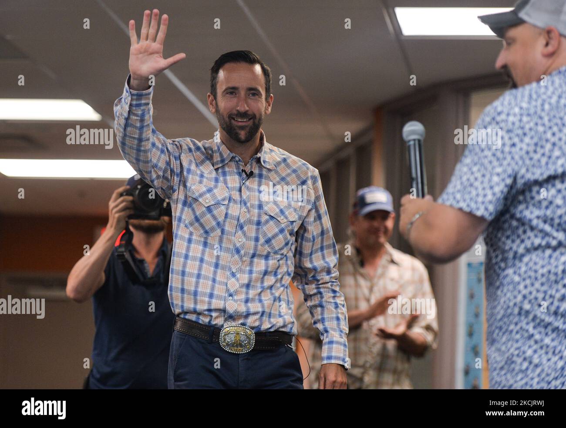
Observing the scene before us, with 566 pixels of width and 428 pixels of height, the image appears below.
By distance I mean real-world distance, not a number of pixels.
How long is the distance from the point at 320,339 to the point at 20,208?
1.72 metres

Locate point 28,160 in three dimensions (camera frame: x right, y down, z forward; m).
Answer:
(-1.23, -0.26, 3.13)

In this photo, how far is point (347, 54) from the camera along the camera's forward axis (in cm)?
283

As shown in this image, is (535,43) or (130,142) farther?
(130,142)

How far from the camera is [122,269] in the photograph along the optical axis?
198 centimetres

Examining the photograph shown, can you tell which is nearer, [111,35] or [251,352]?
[251,352]

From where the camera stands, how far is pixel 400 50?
2.81 metres

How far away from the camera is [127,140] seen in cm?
142

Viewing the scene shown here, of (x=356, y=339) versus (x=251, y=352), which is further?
(x=356, y=339)

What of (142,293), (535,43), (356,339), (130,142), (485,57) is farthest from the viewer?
(485,57)

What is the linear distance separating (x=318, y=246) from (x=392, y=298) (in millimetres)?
878

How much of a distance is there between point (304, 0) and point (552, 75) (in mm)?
1650

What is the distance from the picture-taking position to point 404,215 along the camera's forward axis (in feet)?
3.53

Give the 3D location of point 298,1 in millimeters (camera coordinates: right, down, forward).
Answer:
(62, -823, 2510)

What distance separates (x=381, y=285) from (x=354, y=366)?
334 millimetres

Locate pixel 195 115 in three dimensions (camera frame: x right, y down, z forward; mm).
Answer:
(-400, -451, 2949)

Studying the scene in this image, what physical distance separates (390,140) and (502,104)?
2.37 m

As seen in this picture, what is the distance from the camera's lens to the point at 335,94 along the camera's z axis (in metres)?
3.06

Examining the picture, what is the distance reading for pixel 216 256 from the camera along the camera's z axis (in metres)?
1.48

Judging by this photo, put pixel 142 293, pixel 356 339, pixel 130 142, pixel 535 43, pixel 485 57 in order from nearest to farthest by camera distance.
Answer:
1. pixel 535 43
2. pixel 130 142
3. pixel 142 293
4. pixel 356 339
5. pixel 485 57

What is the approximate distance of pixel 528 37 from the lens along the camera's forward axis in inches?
41.8

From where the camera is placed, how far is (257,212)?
154cm

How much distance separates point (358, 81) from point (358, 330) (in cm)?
123
